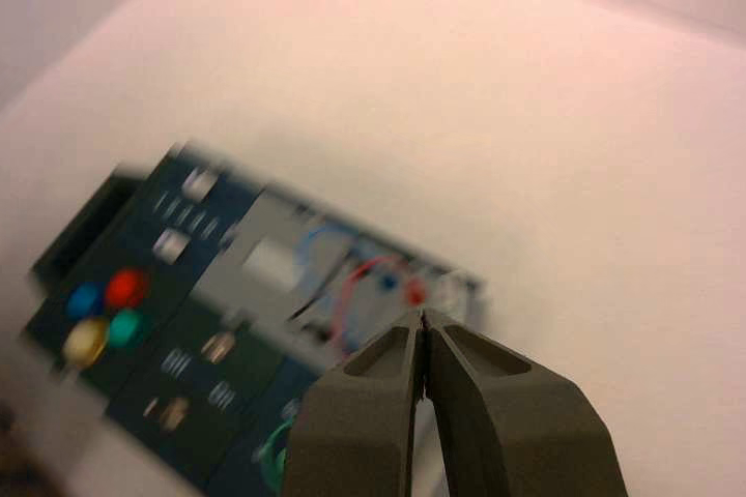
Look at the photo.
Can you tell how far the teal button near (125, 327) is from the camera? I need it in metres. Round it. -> 0.33 m
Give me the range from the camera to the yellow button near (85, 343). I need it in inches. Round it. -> 13 in
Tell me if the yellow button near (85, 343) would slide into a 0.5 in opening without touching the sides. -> nope
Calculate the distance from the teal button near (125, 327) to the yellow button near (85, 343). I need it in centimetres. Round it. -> 3 cm
